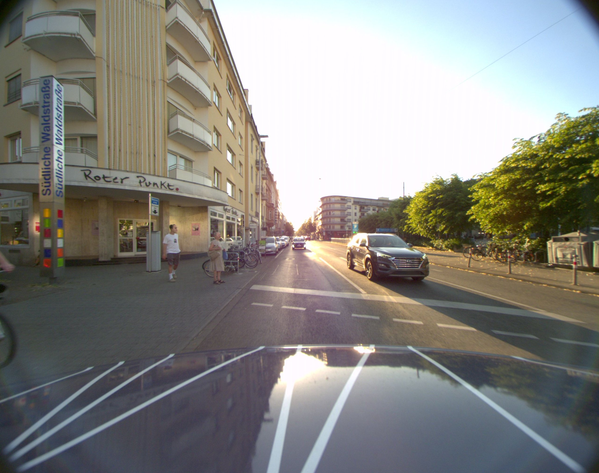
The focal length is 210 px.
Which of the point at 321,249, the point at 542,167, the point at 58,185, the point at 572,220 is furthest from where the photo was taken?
the point at 321,249

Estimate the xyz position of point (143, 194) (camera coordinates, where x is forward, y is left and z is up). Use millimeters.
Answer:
(10412, 7570, 2033)

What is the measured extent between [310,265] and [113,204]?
1179 centimetres

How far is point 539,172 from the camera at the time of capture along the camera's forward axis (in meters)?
11.0

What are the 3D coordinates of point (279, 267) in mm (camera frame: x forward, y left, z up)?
(11514, 1076, -1663)

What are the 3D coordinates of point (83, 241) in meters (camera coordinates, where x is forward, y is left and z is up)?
(12.00, 12.10, -0.29)

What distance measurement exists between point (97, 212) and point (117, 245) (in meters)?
2.36

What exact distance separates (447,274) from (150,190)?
46.7 feet

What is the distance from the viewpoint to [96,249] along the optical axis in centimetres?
1218

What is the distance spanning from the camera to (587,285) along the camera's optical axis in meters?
7.31

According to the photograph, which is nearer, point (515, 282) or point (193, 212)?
point (515, 282)

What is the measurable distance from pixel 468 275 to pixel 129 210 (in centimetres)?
1834

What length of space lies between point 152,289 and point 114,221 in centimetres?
889

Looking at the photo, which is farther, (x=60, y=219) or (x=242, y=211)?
(x=242, y=211)

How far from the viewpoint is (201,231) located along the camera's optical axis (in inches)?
588

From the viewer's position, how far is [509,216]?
1261cm

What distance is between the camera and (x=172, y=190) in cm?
1090

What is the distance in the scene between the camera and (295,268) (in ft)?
35.8

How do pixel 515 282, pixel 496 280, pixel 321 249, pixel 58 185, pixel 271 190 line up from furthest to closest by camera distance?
pixel 271 190, pixel 321 249, pixel 496 280, pixel 515 282, pixel 58 185

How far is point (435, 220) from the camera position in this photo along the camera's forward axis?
70.2ft

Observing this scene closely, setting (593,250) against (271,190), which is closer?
(593,250)

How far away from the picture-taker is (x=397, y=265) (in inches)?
275

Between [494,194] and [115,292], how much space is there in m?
19.0
